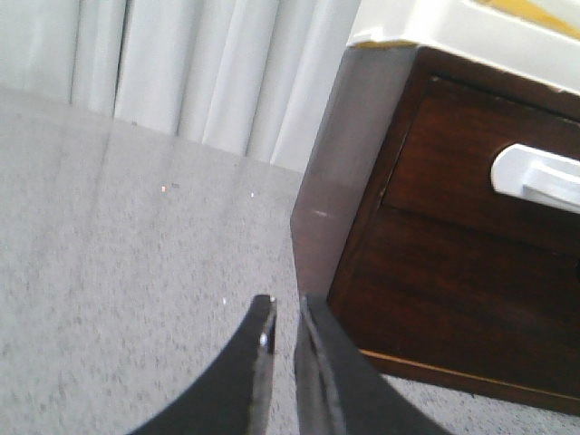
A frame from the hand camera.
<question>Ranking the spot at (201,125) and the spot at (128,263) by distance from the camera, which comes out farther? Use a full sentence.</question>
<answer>As for the spot at (201,125) and the spot at (128,263), the farther away is the spot at (201,125).</answer>
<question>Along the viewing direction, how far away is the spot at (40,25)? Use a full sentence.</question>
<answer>Relative to the camera, the spot at (40,25) sits at a depth of 29.3 inches.</answer>
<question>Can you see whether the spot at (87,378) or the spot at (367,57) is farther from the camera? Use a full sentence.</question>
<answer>Of the two, the spot at (87,378) and the spot at (367,57), the farther is the spot at (367,57).</answer>
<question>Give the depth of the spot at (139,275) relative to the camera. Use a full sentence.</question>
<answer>The photo places the spot at (139,275) at a depth of 13.9 inches.</answer>
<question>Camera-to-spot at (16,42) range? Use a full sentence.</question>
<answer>The camera is separated from the spot at (16,42) by 29.7 inches.</answer>
